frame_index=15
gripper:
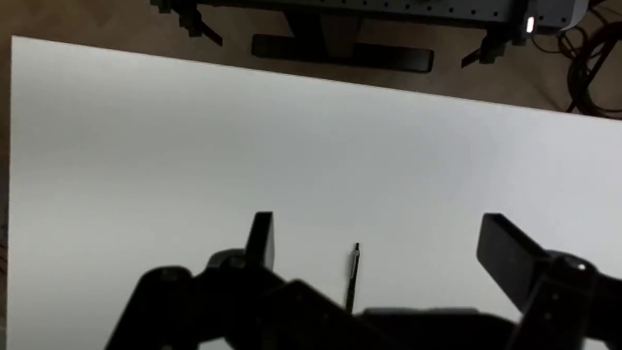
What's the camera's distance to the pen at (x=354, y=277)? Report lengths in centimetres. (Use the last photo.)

approx. 64.0 centimetres

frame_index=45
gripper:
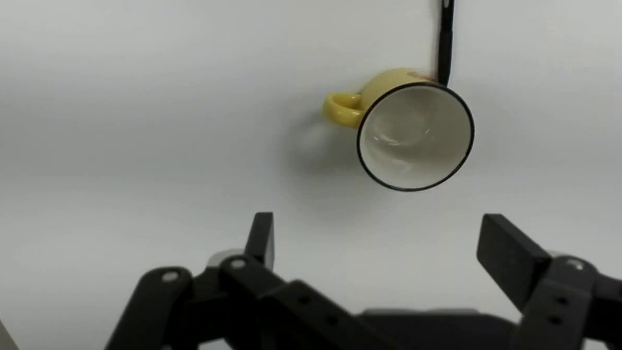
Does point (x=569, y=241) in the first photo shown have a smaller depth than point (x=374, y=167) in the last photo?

no

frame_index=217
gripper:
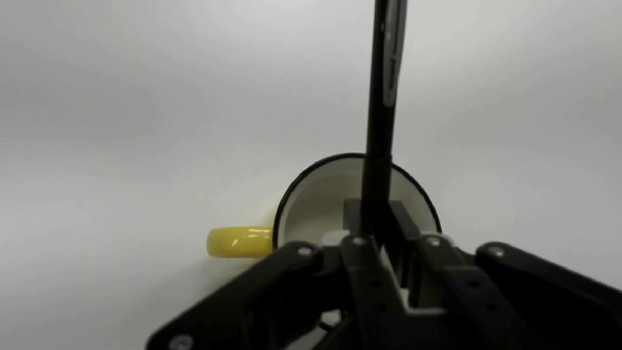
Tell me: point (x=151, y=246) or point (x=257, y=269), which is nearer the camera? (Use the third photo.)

point (x=257, y=269)

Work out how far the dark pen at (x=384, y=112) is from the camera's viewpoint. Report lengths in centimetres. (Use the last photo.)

approx. 14.0 centimetres

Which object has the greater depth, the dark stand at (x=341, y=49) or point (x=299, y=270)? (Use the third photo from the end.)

the dark stand at (x=341, y=49)

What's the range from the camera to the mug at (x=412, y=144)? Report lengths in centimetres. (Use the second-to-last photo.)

approx. 40.3 centimetres

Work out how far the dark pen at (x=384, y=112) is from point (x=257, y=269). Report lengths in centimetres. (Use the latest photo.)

approx. 7.2 centimetres

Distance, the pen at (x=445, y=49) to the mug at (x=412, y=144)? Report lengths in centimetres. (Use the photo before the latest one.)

approx. 9.7 centimetres

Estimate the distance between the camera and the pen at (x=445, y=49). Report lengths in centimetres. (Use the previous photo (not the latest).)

approx. 36.6 centimetres

